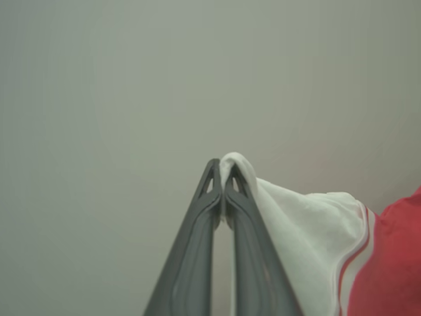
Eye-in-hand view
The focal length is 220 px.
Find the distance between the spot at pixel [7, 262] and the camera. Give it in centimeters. 28.3 cm
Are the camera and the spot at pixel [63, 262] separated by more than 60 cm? no
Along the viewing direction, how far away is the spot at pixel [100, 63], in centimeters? 37.4 cm
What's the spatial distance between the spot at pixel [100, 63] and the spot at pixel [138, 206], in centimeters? 26.3 cm
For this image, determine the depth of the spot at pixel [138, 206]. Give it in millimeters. 313 mm
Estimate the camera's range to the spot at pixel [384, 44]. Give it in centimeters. 36.5 cm
